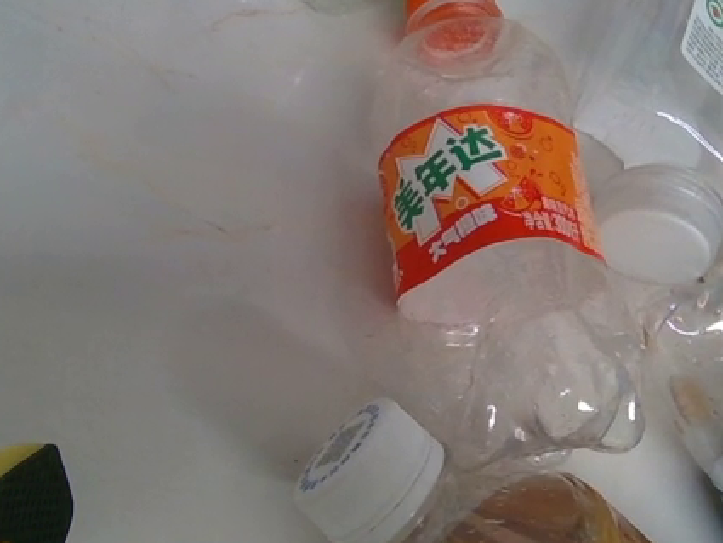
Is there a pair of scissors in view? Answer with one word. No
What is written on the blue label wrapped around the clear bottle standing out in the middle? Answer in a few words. The label is orange and red, not blue.
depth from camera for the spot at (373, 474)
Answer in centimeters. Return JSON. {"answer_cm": 13.5}
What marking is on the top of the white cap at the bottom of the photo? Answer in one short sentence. It has a square, code-like patch with a ring of small blue print around it.
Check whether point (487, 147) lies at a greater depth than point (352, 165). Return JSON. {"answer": false}
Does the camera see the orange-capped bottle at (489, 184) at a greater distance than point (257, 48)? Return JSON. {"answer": false}
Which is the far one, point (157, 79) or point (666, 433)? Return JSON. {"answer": "point (666, 433)"}
